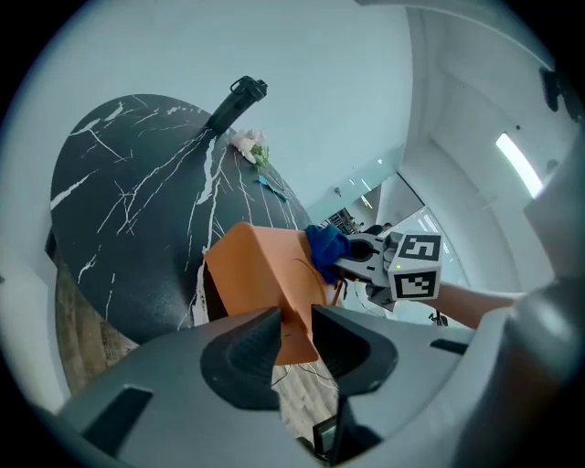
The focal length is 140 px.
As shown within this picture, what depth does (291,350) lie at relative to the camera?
10.8 cm

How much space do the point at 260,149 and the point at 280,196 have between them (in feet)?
0.612

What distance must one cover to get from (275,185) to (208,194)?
1.236ft

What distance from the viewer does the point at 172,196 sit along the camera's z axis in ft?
0.472

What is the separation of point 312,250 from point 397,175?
327.9 cm

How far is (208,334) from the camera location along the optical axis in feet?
0.191

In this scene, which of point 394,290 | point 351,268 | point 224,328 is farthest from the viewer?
point 351,268

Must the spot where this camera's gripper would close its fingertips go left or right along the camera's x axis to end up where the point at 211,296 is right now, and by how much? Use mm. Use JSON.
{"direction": "left", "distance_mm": 97}

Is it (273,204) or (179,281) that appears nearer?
(179,281)

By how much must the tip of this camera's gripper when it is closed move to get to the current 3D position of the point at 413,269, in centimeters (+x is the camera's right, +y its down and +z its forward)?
(13.1, -1.6, 1.9)

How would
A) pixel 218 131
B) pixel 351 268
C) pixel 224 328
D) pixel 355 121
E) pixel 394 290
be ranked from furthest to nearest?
pixel 355 121
pixel 218 131
pixel 351 268
pixel 394 290
pixel 224 328

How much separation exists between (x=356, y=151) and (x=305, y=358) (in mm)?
2060

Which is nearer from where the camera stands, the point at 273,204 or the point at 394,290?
the point at 394,290

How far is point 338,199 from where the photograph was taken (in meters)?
2.360

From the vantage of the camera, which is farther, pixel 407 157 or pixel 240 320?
pixel 407 157

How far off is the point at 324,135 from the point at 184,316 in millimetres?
1622

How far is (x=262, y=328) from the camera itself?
0.078 m

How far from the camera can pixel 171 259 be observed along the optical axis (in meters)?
0.113

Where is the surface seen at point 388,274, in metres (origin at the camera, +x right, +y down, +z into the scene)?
(0.118, 0.047, 0.149)

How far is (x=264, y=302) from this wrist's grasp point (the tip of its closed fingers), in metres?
0.038

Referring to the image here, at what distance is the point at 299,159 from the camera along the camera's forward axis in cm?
137.8

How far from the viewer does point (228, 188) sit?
0.262m

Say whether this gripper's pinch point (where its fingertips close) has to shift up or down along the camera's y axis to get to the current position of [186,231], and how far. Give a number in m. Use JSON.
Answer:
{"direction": "up", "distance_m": 0.060}

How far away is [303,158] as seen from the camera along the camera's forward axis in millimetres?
1380

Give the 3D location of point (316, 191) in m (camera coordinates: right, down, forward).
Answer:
(0.328, -0.667, 1.955)

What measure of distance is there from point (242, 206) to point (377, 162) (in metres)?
2.415

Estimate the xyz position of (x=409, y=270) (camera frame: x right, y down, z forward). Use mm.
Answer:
(135, 39, 133)
